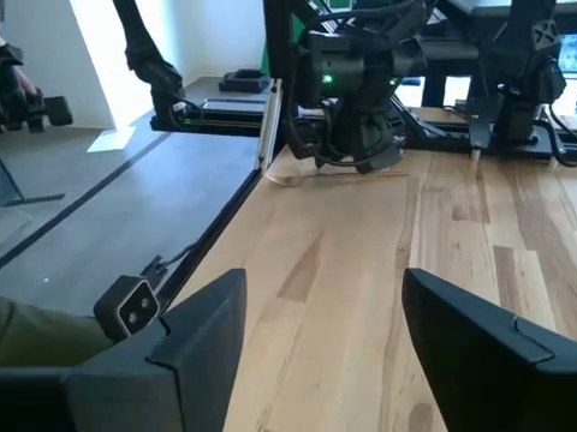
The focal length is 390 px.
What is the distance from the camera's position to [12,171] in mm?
2645

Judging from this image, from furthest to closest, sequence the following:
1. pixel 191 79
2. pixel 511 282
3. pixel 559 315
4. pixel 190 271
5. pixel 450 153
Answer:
1. pixel 191 79
2. pixel 450 153
3. pixel 190 271
4. pixel 511 282
5. pixel 559 315

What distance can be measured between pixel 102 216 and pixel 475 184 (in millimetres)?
2049

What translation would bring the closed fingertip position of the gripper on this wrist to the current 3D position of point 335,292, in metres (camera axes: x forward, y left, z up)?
(0.288, -0.037, -0.059)

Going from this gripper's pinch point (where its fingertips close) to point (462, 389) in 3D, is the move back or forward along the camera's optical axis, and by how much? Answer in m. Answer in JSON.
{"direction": "back", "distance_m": 0.033}

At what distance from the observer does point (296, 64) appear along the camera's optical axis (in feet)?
1.364

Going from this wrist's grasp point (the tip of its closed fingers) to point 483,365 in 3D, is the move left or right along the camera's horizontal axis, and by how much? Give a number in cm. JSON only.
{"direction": "right", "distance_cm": 2.3}

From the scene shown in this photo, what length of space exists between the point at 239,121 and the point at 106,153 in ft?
7.757

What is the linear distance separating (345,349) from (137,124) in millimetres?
3192

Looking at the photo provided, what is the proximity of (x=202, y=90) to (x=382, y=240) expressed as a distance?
334.9 cm

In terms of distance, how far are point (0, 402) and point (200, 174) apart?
8.046ft

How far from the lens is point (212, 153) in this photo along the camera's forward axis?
264.1 centimetres

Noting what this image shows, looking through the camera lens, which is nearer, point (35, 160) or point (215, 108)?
point (215, 108)

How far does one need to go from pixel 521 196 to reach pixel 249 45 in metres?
3.469

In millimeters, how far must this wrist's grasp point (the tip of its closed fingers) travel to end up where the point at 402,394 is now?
244

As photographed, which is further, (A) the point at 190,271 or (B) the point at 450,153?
(B) the point at 450,153

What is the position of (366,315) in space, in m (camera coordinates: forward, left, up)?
(0.371, -0.074, -0.095)

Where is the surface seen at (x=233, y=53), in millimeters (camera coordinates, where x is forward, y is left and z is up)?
(3617, 508, 1516)

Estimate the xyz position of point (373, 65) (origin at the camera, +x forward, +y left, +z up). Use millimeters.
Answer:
(421, -92, 164)

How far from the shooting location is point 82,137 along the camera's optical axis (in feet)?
9.870

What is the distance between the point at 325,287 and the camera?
1.328 feet

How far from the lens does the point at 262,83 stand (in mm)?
3303

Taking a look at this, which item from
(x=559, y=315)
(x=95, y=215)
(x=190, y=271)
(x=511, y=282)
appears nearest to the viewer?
(x=559, y=315)

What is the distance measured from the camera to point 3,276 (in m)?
1.811

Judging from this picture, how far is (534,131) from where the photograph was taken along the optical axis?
588 mm

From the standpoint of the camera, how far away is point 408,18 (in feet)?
1.269

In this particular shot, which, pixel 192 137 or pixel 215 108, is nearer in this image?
pixel 215 108
